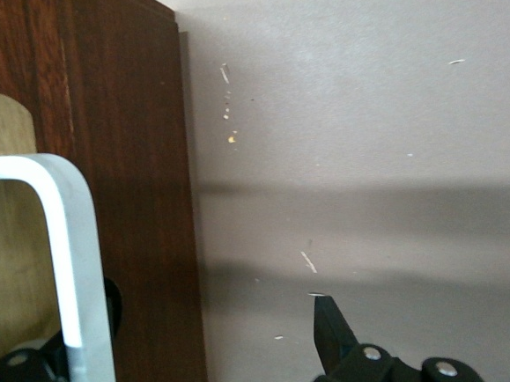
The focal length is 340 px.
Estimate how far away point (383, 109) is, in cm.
20.5
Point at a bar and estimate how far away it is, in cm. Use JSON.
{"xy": [70, 250], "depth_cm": 10.7}
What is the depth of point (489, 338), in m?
0.202
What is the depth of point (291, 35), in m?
0.219
